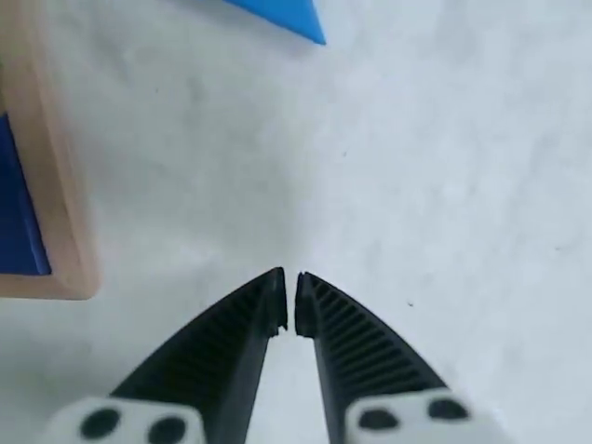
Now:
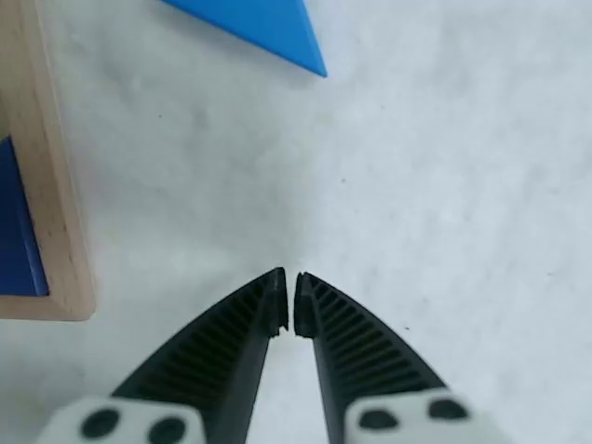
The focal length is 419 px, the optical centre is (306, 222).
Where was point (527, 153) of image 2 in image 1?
[533, 122]
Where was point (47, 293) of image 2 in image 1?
[50, 272]
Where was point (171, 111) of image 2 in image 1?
[168, 85]
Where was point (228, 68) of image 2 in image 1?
[224, 39]
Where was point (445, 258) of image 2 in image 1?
[448, 232]
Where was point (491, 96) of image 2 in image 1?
[495, 63]
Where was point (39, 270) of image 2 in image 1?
[40, 249]
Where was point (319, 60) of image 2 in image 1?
[318, 28]
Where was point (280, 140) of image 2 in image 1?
[279, 113]
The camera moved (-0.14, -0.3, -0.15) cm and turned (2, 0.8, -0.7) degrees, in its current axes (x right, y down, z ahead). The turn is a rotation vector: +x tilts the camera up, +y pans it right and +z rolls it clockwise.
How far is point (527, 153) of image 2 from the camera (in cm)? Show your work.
Match in image 1: (533, 122)
Lens distortion: small
Without the rotation = (533, 122) rotated by (-2, -0.8, 0.7) degrees = (525, 141)
Disparity in y = 141 - 153 = -12 px
Pixels from centre = 141 - 222 = -81 px
Depth = (focal length * move down - pixels from centre * move ahead) / disparity = (419 * (-0.3) - (-81) * (-0.15)) / (-12) = (-125.7 - 12.15) / (-12) = -137.85 / (-12) = 11.5 cm
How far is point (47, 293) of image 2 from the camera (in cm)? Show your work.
Match in image 1: (50, 272)
Lens distortion: small
Without the rotation = (50, 272) rotated by (-2, -0.8, 0.7) degrees = (40, 284)
Disparity in y = 284 - 293 = -9 px, too small to triangulate
Estimated depth ~ 12.9 cm
